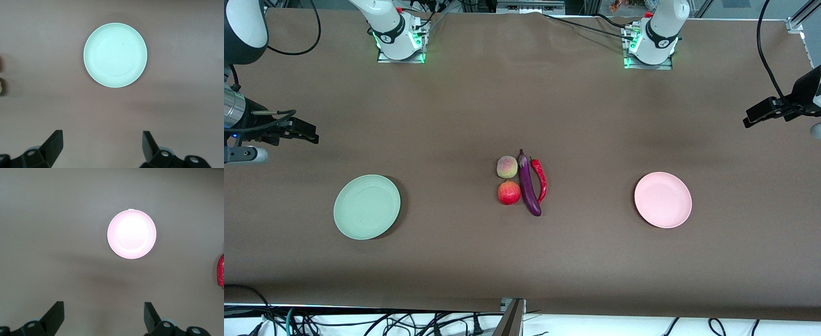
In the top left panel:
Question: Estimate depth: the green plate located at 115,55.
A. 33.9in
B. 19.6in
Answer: B.

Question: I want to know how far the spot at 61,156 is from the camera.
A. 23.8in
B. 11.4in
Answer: A.

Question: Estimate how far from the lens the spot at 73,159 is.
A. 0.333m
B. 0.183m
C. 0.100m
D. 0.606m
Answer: D.

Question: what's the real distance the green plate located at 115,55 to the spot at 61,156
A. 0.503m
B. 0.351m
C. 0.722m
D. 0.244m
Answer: A.

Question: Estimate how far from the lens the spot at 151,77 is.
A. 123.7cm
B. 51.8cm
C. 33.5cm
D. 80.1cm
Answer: B.

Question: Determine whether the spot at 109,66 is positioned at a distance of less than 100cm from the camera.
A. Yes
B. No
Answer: A.

